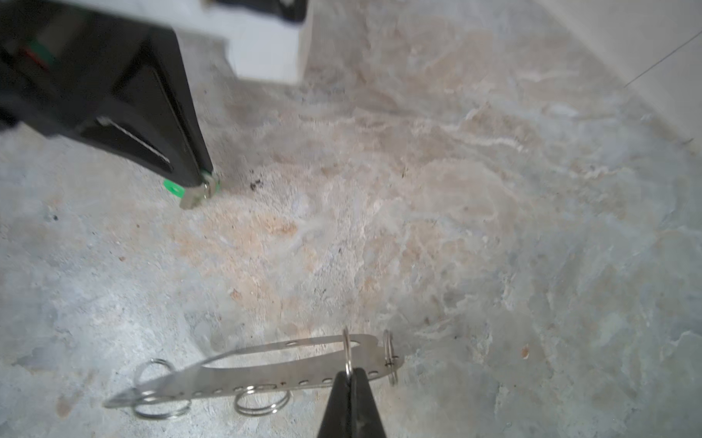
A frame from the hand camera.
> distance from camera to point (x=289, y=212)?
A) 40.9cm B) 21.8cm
B
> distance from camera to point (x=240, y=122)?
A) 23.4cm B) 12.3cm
A
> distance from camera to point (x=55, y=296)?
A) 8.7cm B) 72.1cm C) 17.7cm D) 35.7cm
C
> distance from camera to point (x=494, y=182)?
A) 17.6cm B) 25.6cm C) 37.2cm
B
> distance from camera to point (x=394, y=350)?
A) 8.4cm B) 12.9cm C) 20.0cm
C
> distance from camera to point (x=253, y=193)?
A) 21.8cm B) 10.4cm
A
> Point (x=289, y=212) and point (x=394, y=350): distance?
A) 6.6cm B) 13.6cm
B
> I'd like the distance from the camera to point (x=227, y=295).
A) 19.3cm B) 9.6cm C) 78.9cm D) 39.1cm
A
